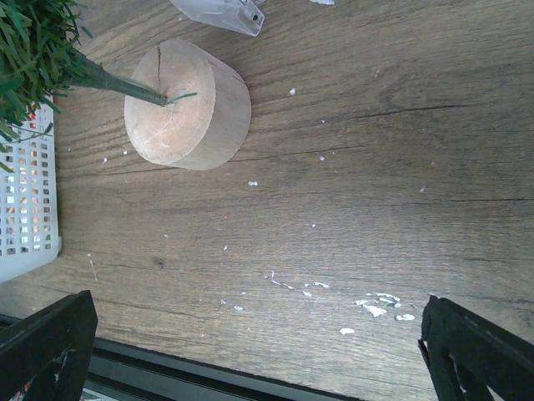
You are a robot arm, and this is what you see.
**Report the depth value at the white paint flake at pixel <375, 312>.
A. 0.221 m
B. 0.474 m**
A.

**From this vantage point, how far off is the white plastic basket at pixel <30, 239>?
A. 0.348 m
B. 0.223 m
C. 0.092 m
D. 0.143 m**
A.

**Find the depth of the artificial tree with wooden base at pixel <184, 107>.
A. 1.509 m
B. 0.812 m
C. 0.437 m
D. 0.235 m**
D.

